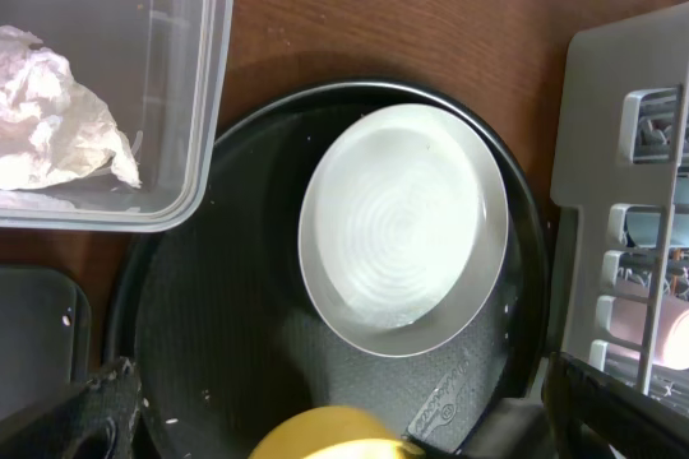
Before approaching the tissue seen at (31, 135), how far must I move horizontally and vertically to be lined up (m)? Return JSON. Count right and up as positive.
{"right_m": -0.127, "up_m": 0.034}
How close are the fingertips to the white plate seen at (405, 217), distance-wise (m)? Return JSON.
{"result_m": 0.244}
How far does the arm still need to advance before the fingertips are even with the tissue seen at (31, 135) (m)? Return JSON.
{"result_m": 0.096}
